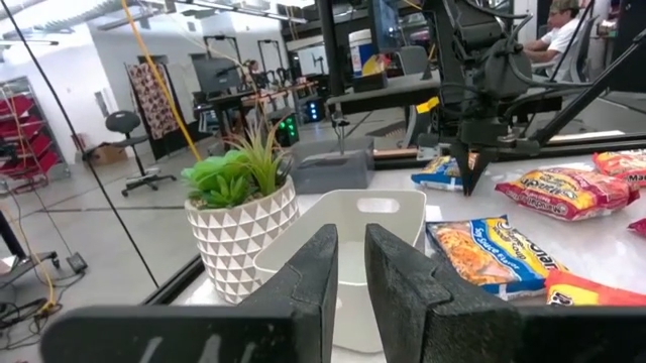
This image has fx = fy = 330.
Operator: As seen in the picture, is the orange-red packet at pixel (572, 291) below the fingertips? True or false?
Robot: True.
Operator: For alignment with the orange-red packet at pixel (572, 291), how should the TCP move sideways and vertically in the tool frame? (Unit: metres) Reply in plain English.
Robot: Aligning the claw with the orange-red packet at pixel (572, 291) in the end effector's frame takes 0.205 metres to the right and 0.129 metres down.
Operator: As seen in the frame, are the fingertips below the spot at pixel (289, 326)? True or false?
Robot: False.
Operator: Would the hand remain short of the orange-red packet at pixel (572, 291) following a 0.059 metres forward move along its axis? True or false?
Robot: True.
